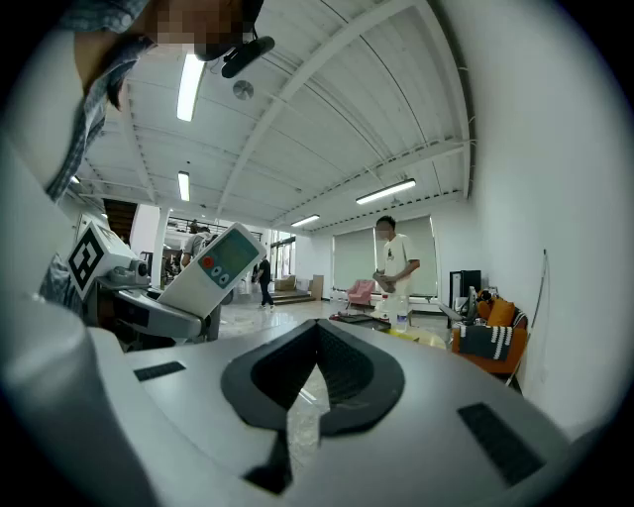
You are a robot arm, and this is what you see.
Looking through the camera, the spot at (198,152) is about 1.8 metres away.
The estimated depth of the spot at (264,204) from the camera is 4.0 metres.
Measured in 3D, the distance from the spot at (413,335) to the remote at (214,269) is 1.0 metres.
As far as I can tell, the spot at (443,190) is 2.9 metres from the camera.
Between the remote at (214,269) and the spot at (244,180), the one closer to the camera is the remote at (214,269).
The spot at (369,268) sits 4.6 metres from the camera.
Of the spot at (413,335) and the spot at (282,220), the lower depth value goes to the spot at (413,335).
